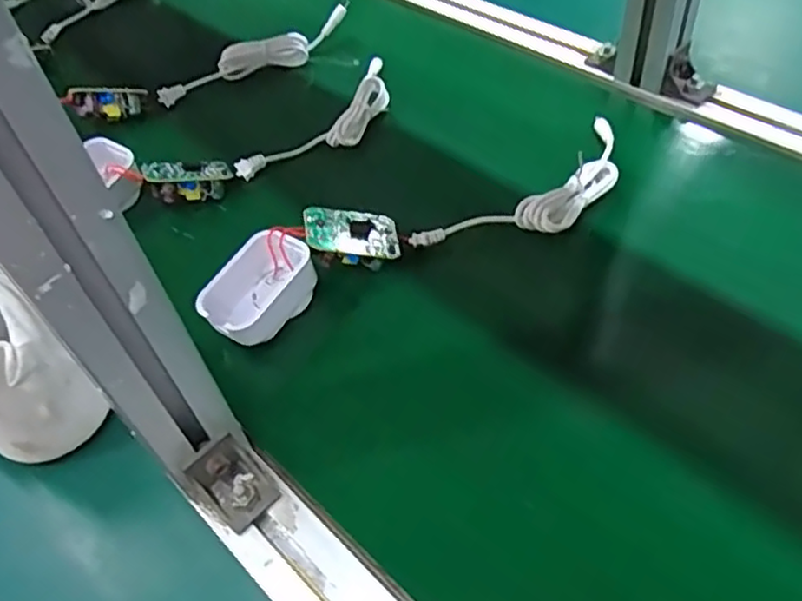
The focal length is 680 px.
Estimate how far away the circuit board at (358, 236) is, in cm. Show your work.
Edge pixels: (304, 229), (399, 241)
Real size ≈ 6.1 cm
Apparent size = √((399 − 304)² + (241 − 229)²) = 96 px
Distance from the camera = focal length × real size ÷ apparent size = 680 × 6.1 ÷ 96 = 43.2 cm
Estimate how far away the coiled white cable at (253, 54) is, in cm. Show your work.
Edge pixels: (156, 92), (344, 18)
Real size ≈ 18.2 cm
Apparent size = √((344 − 156)² + (92 − 18)²) = 202 px
Distance from the camera = focal length × real size ÷ apparent size = 680 × 18.2 ÷ 202 = 61.3 cm
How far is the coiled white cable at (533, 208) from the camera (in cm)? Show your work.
Edge pixels: (414, 247), (610, 125)
Real size ≈ 15.8 cm
Apparent size = √((610 − 414)² + (247 − 125)²) = 231 px
Distance from the camera = focal length × real size ÷ apparent size = 680 × 15.8 ÷ 231 = 46.5 cm
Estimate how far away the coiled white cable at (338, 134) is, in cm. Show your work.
Edge pixels: (234, 174), (383, 61)
Real size ≈ 15.0 cm
Apparent size = √((383 − 234)² + (174 − 61)²) = 187 px
Distance from the camera = focal length × real size ÷ apparent size = 680 × 15.0 ÷ 187 = 54.5 cm
